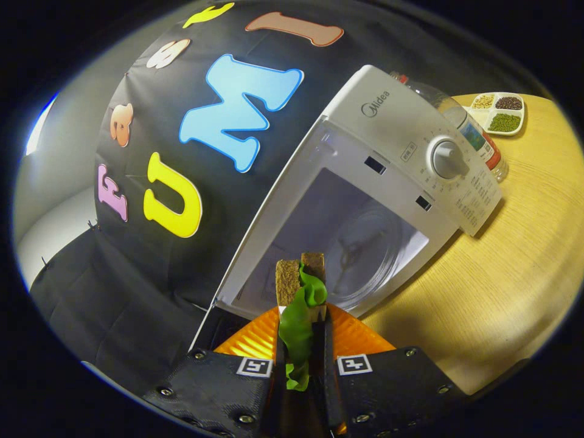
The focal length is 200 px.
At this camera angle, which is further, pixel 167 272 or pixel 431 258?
pixel 167 272

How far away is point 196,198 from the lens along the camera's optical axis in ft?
2.024

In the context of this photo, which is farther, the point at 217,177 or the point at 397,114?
the point at 217,177

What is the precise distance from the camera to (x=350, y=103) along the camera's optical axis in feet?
0.382

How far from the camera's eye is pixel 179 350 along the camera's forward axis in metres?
0.596

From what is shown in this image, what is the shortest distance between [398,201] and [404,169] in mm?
39

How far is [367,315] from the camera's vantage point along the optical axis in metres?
0.301

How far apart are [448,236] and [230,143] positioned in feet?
1.824

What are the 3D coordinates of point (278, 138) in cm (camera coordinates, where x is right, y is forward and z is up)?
(-3.9, 48.3, 24.2)

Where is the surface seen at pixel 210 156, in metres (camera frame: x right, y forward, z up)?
(-0.248, 0.538, 0.218)

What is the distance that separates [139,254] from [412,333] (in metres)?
1.131

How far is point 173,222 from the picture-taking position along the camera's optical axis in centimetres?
68.3

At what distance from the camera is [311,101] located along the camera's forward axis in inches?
16.29

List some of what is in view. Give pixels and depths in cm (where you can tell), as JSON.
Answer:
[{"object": "sandwich", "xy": [300, 292]}, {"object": "glass turntable", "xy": [363, 255]}, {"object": "microwave", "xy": [397, 122], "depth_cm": 12.0}, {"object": "dial", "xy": [448, 159], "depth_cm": 12.4}, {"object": "clear bottle", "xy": [466, 125]}, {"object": "wooden table", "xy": [518, 267]}]

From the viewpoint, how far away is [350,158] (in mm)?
148

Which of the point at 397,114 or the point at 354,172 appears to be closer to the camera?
the point at 397,114

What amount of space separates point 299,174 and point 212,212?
1.799 ft

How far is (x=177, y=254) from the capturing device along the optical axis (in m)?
0.749
